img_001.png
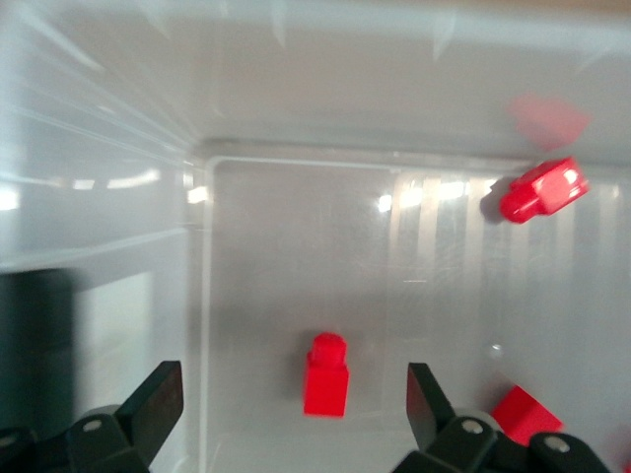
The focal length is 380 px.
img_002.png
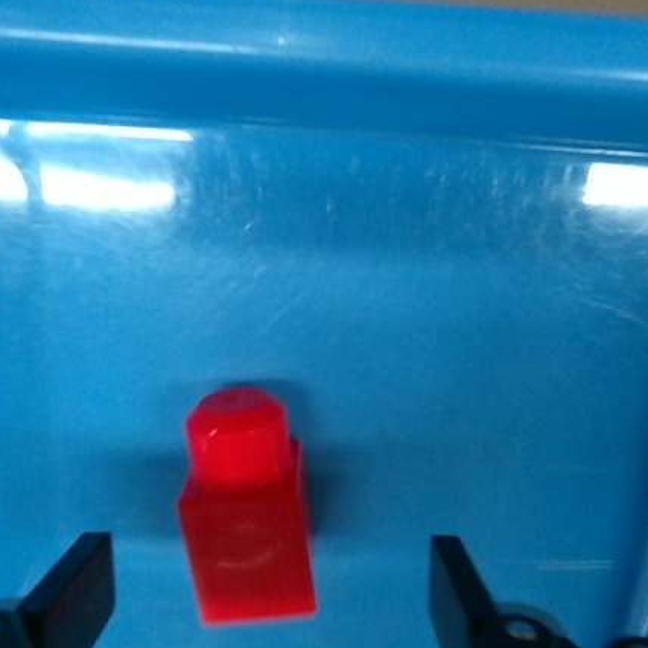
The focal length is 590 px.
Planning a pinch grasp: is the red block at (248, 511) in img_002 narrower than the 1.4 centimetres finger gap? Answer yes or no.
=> no
